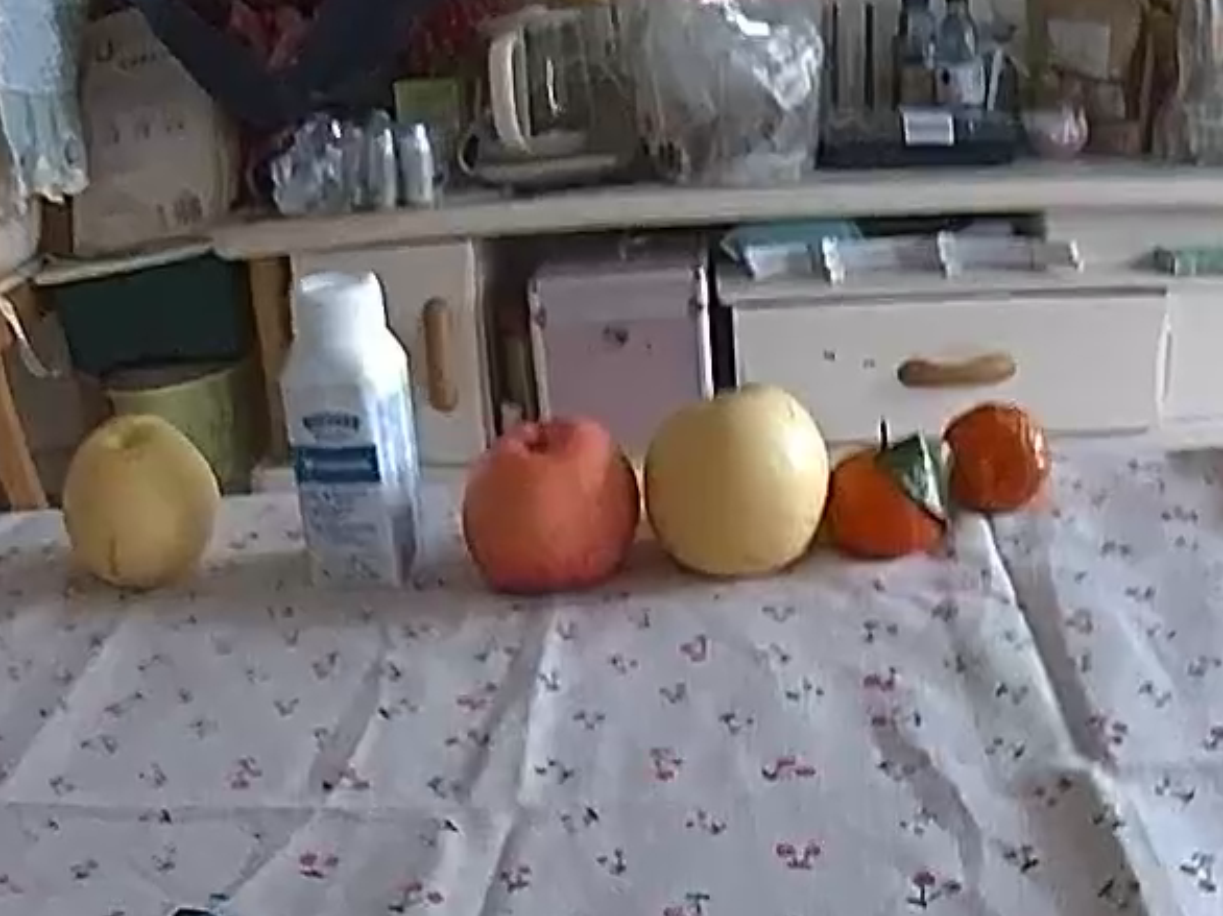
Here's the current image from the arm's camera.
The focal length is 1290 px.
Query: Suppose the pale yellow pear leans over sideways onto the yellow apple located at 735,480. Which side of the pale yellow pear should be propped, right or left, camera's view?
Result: right
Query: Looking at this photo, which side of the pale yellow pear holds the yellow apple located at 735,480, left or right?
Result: right
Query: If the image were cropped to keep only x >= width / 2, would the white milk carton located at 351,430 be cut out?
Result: yes
